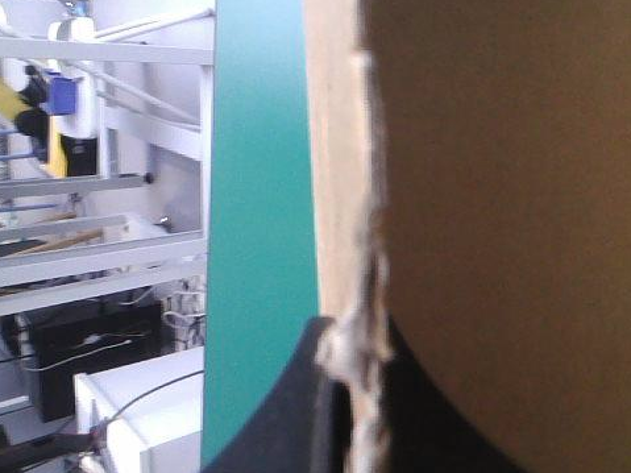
Tell me which of the surface at 451,460 and the surface at 121,381 is more distant from the lens.
Answer:
The surface at 121,381
How far into the scene is the surface at 468,445, counting from the camera, in m?
Answer:
0.08m
For the log: distance between the surface at 418,443 and the surface at 106,388, in m?
Answer:
2.16m
camera to the surface at 106,388 distance pls
Report lengths in m.
Answer:
2.09m
Is it the case that the surface at 418,443 is closer to the camera than the surface at 55,204?
Answer:
Yes
Estimate the camera's range to the surface at 123,195. Report lengths in m.
Answer:
3.53m
what's the real distance the surface at 468,445 to the surface at 55,204
Report lengths in m.
Answer:
4.51m
